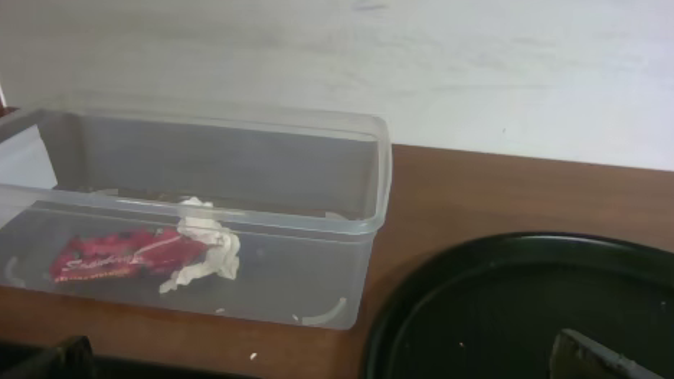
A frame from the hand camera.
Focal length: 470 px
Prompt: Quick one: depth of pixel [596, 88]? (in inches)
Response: approx. 22 in

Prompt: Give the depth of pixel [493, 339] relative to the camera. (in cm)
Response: approx. 33 cm

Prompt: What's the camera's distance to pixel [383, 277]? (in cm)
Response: approx. 39 cm

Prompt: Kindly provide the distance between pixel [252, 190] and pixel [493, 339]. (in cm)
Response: approx. 27 cm

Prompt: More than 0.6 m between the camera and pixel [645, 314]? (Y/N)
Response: N

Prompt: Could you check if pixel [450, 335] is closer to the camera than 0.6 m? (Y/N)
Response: Y

